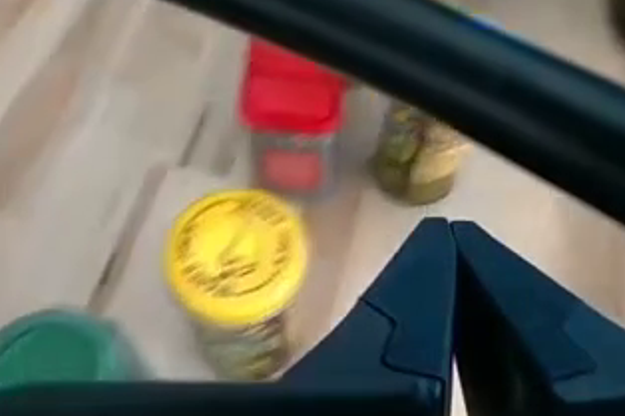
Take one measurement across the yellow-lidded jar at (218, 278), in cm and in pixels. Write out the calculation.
Physical size ≈ 4.6 cm
Opposite edges: (163, 267), (295, 295)
Apparent size = √((295 − 163)² + (295 − 267)²) = 135 px
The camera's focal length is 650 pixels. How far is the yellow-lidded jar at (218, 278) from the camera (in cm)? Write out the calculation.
Distance = focal length × physical size ÷ apparent size = 650 × 4.6 ÷ 135 = 22.1 cm
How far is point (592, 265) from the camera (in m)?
0.355
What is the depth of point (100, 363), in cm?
20.0
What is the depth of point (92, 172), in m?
0.349
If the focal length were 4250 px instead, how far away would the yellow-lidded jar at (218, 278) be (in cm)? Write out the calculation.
Distance = focal length × physical size ÷ apparent size = 4250 × 4.6 ÷ 135 = 144.8 cm
